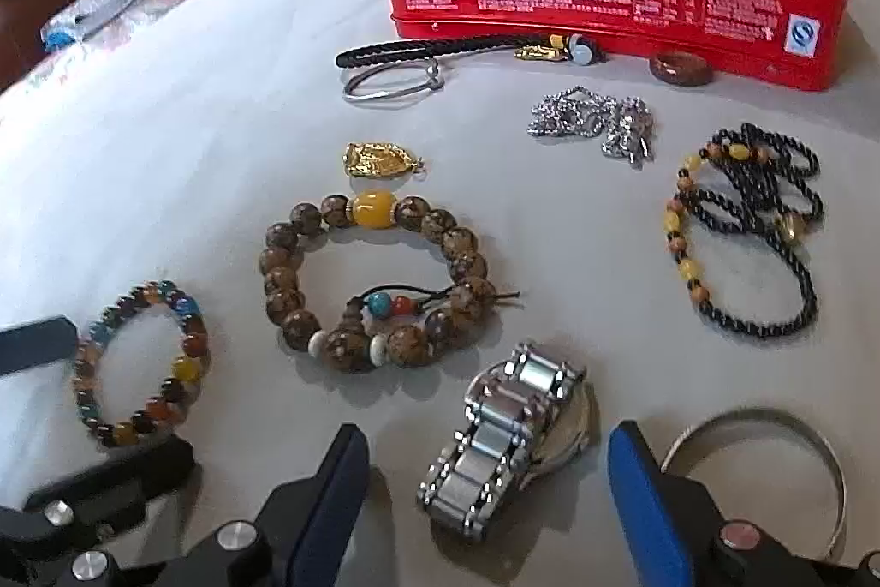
From which side of the photo should a sideways-moving cover start so that the watch stays visible longer than the gold pendant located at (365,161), right or left?
[a] right
[b] left
[b] left
If the watch and the gold pendant swapped places, would the watch end up closer to the camera than it is now?
[a] yes
[b] no
[b] no
If the arm was aimed at the watch but stopped at the gold pendant, on which side of its target did it miss, left or right?
[a] right
[b] left
[b] left
If someone denied that the gold pendant is nearer the camera than the watch, would they be wrong or right?
[a] wrong
[b] right
[b] right
